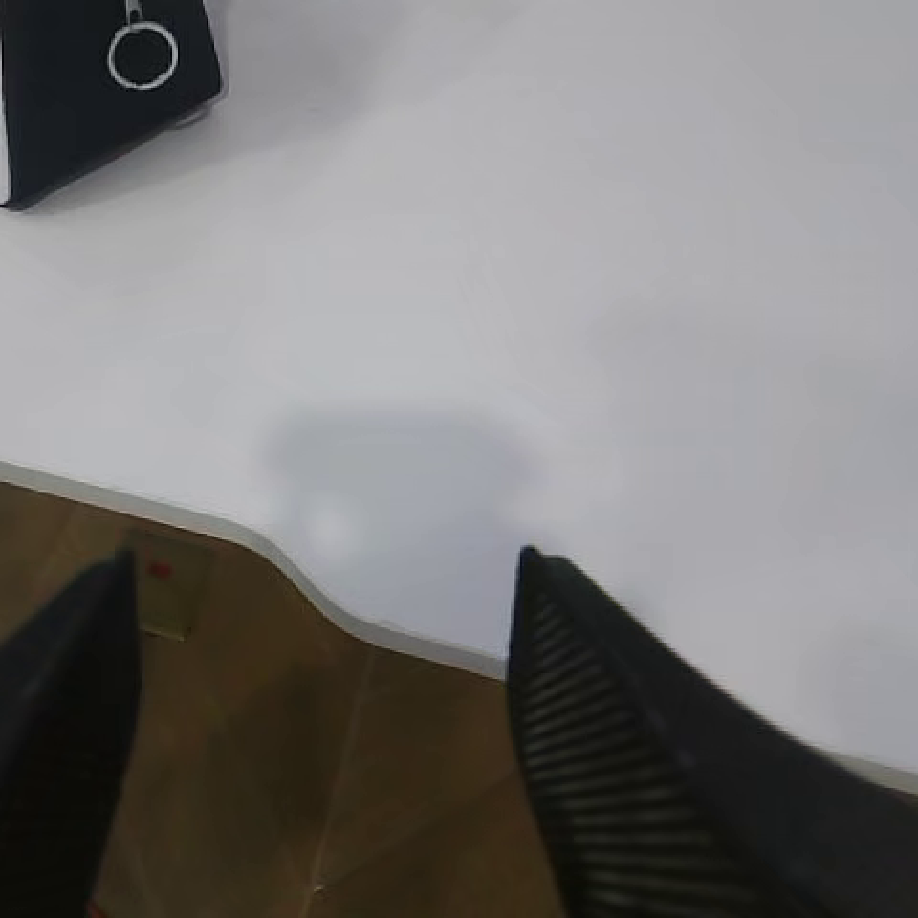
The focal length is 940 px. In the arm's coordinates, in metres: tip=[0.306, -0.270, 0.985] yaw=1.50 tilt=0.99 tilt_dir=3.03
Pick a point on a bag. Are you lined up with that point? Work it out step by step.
Bag: pixel (25, 94)
Going straight down, the gripper lands at: (275, 854)
Offset right in the picture: about -0.111 m
Offset up in the picture: about 0.288 m
Picture right, in the arm's axes = (cos(yaw), sin(yaw)) = (cos(1.50), sin(1.50)) = (0.071, 0.997)
Picture up, in the arm's axes = (-sin(yaw), cos(yaw)) = (-0.997, 0.071)
Move = offset right * picture right + offset up * picture up = -0.111 * (0.071, 0.997) + 0.288 * (-0.997, 0.071) = (-0.295, -0.090) m
Goal = tip + move = (0.306, -0.270) + (-0.295, -0.090) = (0.011, -0.360) m
Length of the move = sqrt((-0.295)^2 + (-0.090)^2) = 0.308 m
Lined up (within 0.02 m)? 0.308 >= 0.02, so no
